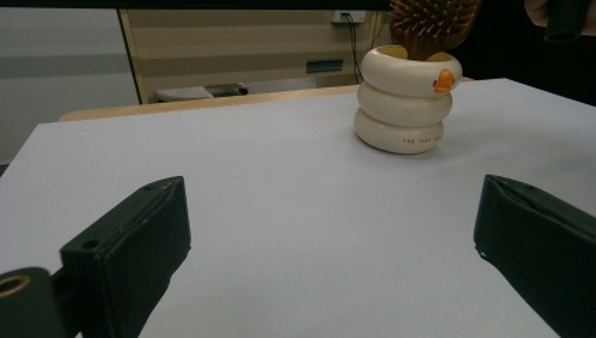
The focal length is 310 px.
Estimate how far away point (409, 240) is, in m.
0.224
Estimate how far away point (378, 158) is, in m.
0.325
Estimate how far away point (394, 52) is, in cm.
33.9
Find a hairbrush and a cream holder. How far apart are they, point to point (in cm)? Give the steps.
Hairbrush: at (430, 24), depth: about 29.9 cm
Cream holder: at (406, 88), depth: about 29.2 cm
Offset in the image plane: about 7.0 cm
Depth offset = 29.9 - 29.2 = 0.7 cm
Straight-line distance = sqrt(offset in the image plane^2 + depth offset^2) = sqrt(7.0^2 + 0.7^2) = 7.0 cm
